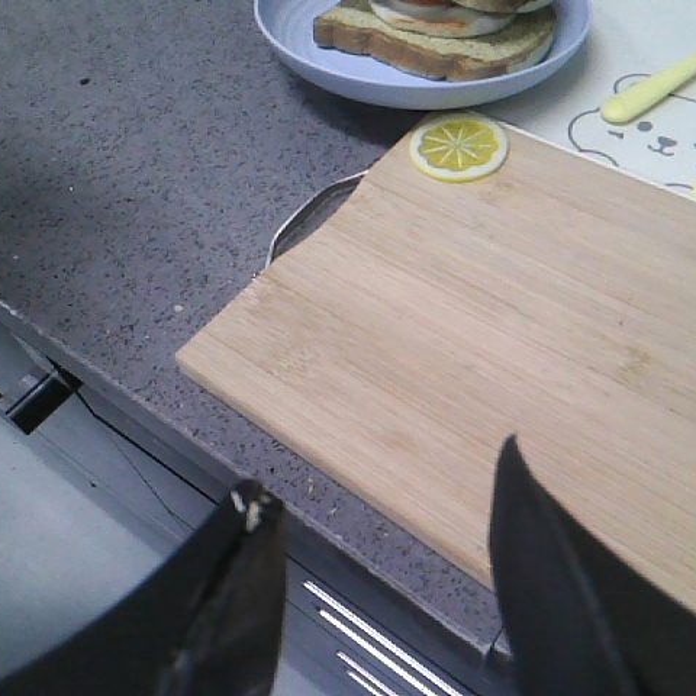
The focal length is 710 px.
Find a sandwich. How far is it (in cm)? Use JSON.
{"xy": [438, 39], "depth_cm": 45.1}
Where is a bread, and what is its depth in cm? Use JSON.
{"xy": [348, 28], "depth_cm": 46.6}
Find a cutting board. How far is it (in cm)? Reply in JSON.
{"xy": [554, 300], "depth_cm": 36.0}
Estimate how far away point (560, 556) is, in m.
0.084
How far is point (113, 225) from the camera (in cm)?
42.6
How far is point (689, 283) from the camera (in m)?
0.360
